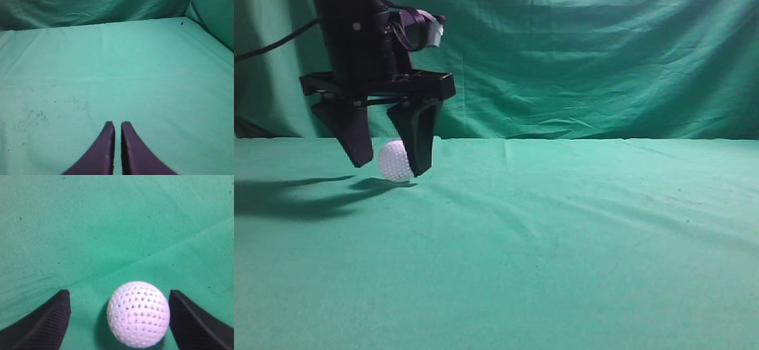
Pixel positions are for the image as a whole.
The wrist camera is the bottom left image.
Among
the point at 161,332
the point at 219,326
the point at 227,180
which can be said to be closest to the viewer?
the point at 219,326

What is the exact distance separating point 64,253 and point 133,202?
67mm

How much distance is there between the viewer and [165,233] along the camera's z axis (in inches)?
5.42

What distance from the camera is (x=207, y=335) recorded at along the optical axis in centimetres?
7.3

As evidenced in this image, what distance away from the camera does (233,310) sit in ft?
0.453

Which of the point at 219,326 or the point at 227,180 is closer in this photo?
the point at 219,326

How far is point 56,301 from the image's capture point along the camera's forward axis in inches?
3.90

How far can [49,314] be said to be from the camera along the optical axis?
0.291 ft

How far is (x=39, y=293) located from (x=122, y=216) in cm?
8.9

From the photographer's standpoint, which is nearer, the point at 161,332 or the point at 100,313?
the point at 161,332

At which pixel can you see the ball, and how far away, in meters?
(138, 314), 0.099 meters

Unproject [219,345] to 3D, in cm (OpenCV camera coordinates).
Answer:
(3.6, 3.2, 6.4)

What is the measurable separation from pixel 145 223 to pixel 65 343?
11.3 cm

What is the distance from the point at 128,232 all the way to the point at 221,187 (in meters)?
0.076

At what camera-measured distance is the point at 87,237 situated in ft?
0.459

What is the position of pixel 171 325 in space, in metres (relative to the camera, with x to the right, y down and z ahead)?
(0.034, 0.043, 0.114)

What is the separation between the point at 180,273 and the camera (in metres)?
0.138

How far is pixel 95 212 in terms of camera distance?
0.456 ft
